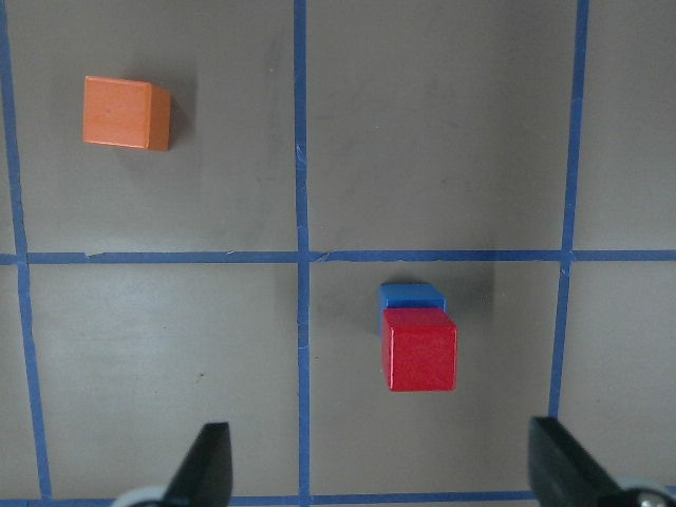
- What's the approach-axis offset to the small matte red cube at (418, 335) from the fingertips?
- Approximately 19.0cm.
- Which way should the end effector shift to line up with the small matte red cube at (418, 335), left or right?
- My answer: right.
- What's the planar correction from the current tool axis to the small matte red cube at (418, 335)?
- You'd move 4.4cm right and 2.2cm down.
